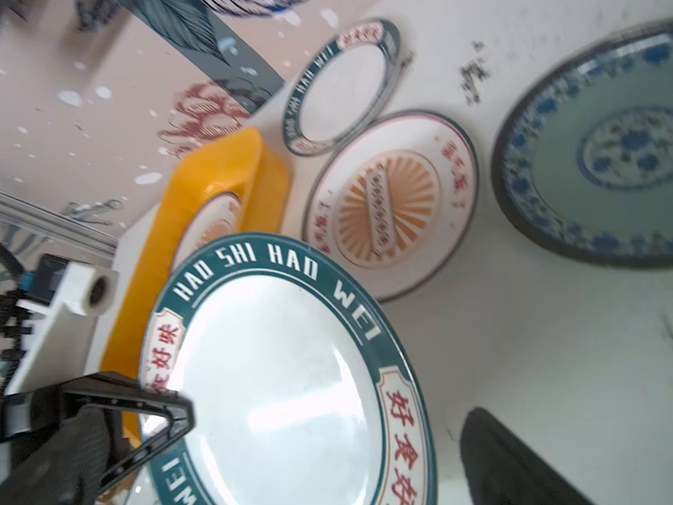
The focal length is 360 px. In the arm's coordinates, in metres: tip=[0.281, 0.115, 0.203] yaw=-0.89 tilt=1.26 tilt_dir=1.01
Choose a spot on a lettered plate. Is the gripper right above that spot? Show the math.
Lettered plate: pixel (305, 460)
Spot straight below the gripper: (425, 452)
Offset right in the picture ~ -0.072 m
Offset up in the picture ~ 0.004 m
Picture right, in the arm's axes = (cos(yaw), sin(yaw)) = (cos(-0.89), sin(-0.89)) = (0.629, -0.777)
Picture up, in the arm's axes = (-sin(yaw), cos(yaw)) = (0.777, 0.629)
Move = offset right * picture right + offset up * picture up = -0.072 * (0.629, -0.777) + 0.004 * (0.777, 0.629) = (-0.042, 0.058) m
New position = tip + move = (0.281, 0.115) + (-0.042, 0.058) = (0.239, 0.173) m
Distance to move = sqrt((-0.042)**2 + 0.058**2) = 0.072 m
Lined up (within 0.02 m)? 0.072 >= 0.02, so no
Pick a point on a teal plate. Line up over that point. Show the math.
Teal plate: pixel (648, 150)
Spot straight below the gripper: (425, 452)
Offset right in the picture ~ 0.124 m
Offset up in the picture ~ 0.142 m
Picture right, in the arm's axes = (cos(yaw), sin(yaw)) = (cos(-0.89), sin(-0.89)) = (0.629, -0.777)
Picture up, in the arm's axes = (-sin(yaw), cos(yaw)) = (0.777, 0.629)
Move = offset right * picture right + offset up * picture up = 0.124 * (0.629, -0.777) + 0.142 * (0.777, 0.629) = (0.188, -0.007) m
New position = tip + move = (0.281, 0.115) + (0.188, -0.007) = (0.469, 0.108) m
Distance to move = sqrt(0.188**2 + (-0.007)**2) = 0.188 m
Lined up before the move (within 0.02 m)? 0.188 >= 0.02, so no
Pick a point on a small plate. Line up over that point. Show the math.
Small plate: pixel (345, 85)
Spot straight below the gripper: (425, 452)
Offset right in the picture ~ -0.056 m
Offset up in the picture ~ 0.385 m
Picture right, in the arm's axes = (cos(yaw), sin(yaw)) = (cos(-0.89), sin(-0.89)) = (0.629, -0.777)
Picture up, in the arm's axes = (-sin(yaw), cos(yaw)) = (0.777, 0.629)
Move = offset right * picture right + offset up * picture up = -0.056 * (0.629, -0.777) + 0.385 * (0.777, 0.629) = (0.264, 0.286) m
New position = tip + move = (0.281, 0.115) + (0.264, 0.286) = (0.545, 0.401) m
Distance to move = sqrt(0.264**2 + 0.286**2) = 0.389 m
Lined up before the move (within 0.02 m)? 0.389 >= 0.02, so no
